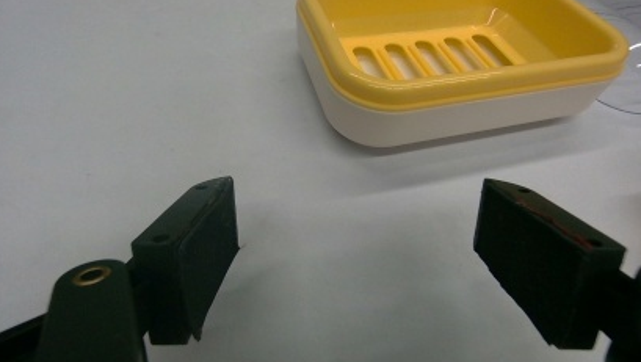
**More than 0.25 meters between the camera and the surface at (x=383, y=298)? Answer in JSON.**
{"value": false}

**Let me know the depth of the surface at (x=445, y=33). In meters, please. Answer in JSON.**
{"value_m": 0.186}

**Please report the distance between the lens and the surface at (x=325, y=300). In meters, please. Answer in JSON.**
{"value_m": 0.108}

